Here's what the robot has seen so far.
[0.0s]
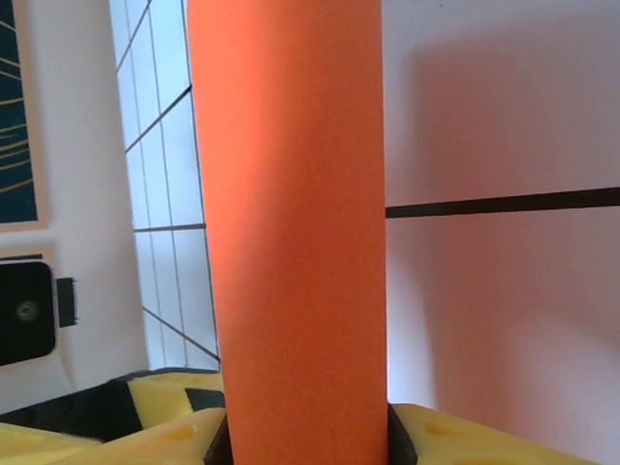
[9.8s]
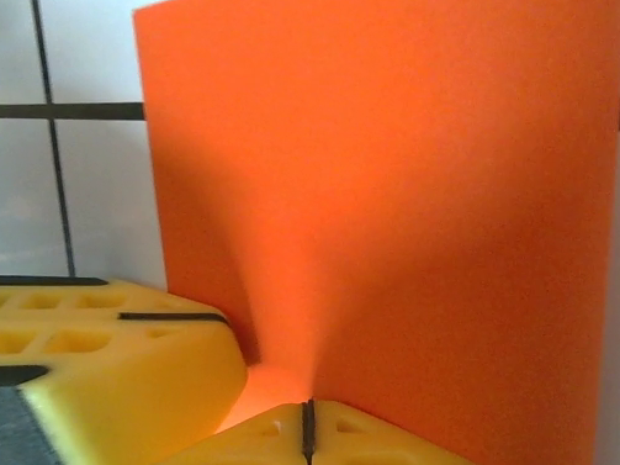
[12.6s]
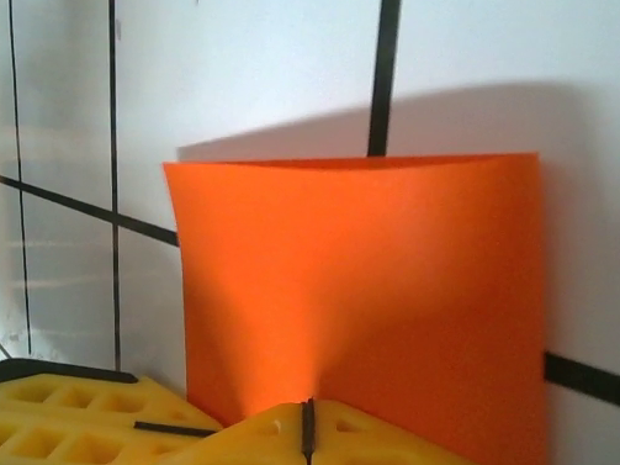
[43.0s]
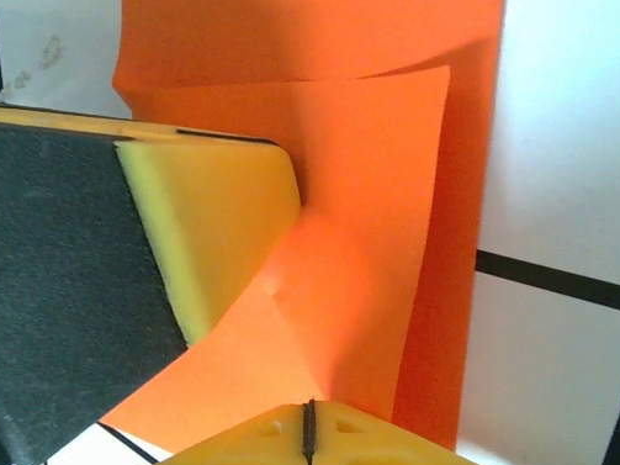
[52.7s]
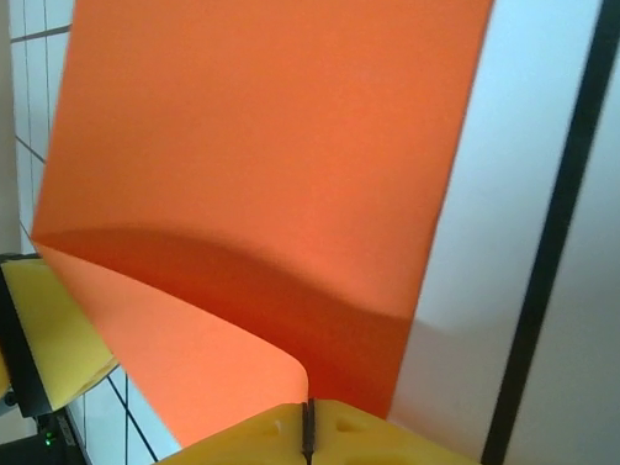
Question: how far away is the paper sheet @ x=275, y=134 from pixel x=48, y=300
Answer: 11.1 cm

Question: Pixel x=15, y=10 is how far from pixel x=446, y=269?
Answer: 54.4 cm

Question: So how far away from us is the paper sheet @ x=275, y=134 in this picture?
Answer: 11.4 cm

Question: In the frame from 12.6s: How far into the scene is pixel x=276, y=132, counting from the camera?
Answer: 9.8 cm

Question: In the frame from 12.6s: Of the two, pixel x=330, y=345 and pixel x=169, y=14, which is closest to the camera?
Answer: pixel x=330, y=345

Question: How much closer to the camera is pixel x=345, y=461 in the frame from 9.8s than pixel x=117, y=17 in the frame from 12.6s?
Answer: 7.3 cm

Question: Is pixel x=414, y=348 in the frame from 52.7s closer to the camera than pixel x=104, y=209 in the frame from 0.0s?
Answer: yes

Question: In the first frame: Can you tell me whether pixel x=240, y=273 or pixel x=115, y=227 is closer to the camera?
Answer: pixel x=240, y=273

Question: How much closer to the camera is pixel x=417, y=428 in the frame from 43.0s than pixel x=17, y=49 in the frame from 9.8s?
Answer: 3.2 cm

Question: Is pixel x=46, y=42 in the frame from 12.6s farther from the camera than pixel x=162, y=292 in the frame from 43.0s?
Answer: yes

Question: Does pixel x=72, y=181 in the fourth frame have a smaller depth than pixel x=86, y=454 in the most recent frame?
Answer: yes

